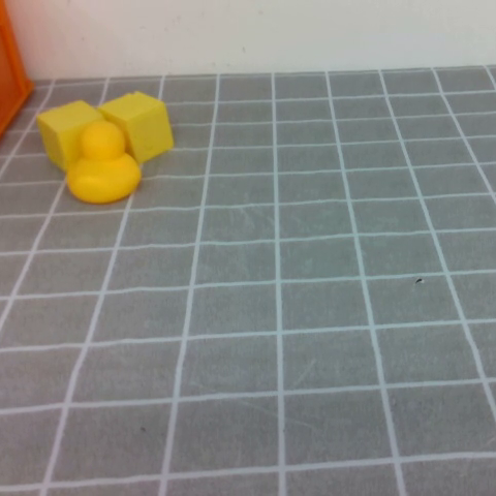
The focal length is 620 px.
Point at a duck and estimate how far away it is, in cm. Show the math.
Pixel: (105, 176)
Edges: (82, 133), (114, 201)
Apparent span = sqrt((114 - 82)**2 + (201 - 133)**2) = 75 px
True span ~ 4.9 cm
Depth = focal length * true span / apparent span = 620 * 4.9 / 75 = 40.5 cm
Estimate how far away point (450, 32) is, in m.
0.598
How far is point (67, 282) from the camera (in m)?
0.370
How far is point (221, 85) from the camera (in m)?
0.582
